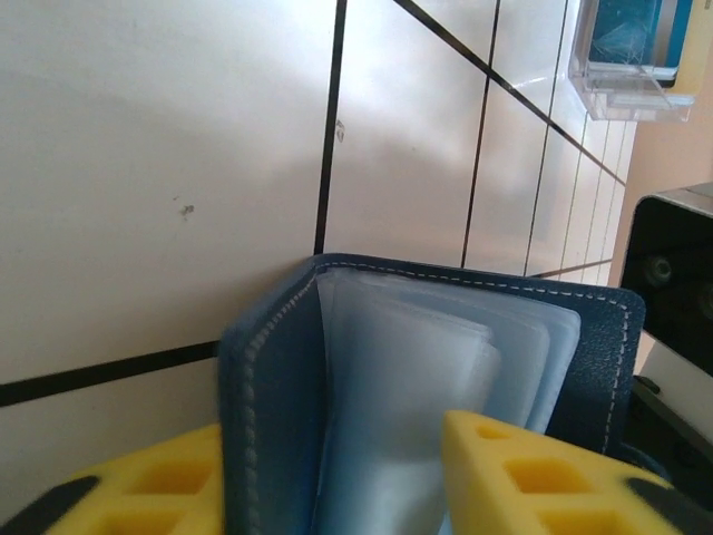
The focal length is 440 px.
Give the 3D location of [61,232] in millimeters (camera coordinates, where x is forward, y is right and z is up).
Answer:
(73, -49, 6)

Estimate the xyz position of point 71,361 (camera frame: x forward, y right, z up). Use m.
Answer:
(0.077, -0.050, -0.016)

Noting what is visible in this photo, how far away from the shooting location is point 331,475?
0.10 meters

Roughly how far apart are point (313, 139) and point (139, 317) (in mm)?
61

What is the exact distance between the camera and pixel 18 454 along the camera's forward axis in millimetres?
73

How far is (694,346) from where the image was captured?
0.12 metres

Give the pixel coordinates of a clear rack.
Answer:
(641, 100)

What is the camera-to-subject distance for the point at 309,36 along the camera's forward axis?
0.354 ft

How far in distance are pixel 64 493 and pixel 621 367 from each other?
119 mm

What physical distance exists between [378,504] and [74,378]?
6.8 cm

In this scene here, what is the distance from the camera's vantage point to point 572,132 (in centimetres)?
31.9

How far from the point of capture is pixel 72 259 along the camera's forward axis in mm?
75

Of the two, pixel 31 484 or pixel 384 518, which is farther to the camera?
pixel 384 518

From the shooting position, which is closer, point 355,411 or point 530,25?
point 355,411

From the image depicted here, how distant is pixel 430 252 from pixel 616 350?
0.263 ft

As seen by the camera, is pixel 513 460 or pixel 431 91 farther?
pixel 431 91

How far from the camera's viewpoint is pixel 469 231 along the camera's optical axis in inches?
8.03

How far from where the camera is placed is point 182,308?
93 mm
